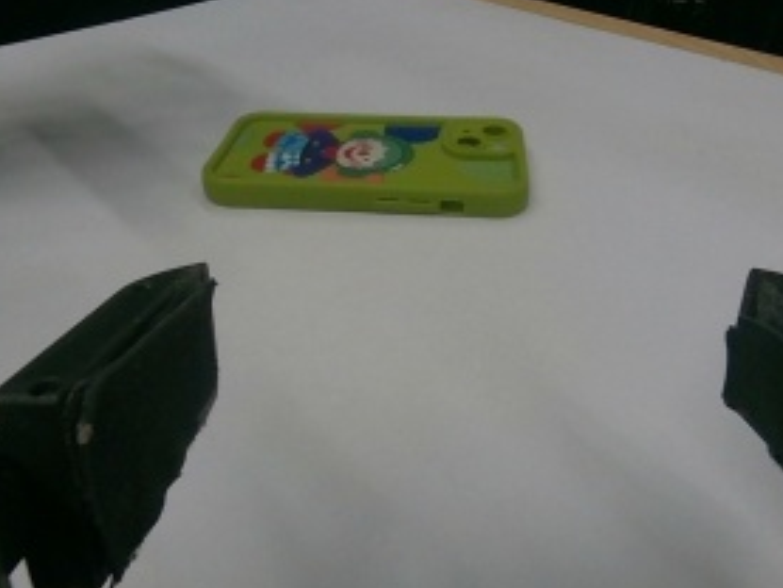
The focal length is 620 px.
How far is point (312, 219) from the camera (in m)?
0.273
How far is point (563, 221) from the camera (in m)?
0.269
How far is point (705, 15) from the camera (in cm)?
172.5
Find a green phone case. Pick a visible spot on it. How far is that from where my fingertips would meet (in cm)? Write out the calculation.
Where the fingertips would meet: at (457, 300), depth ≈ 11.2 cm
Green phone case: at (295, 159), depth ≈ 29.5 cm
Forward = object depth - fingertip depth = 29.5 - 11.2 = 18.3 cm
Right of the fingertips ≈ -6.3 cm
Down from the fingertips ≈ -5.6 cm
Straight-line distance = sqrt(forward^2 + right^2 + down^2) = sqrt(18.3^2 + (-6.3)^2 + (-5.6)^2) = 20.1 cm
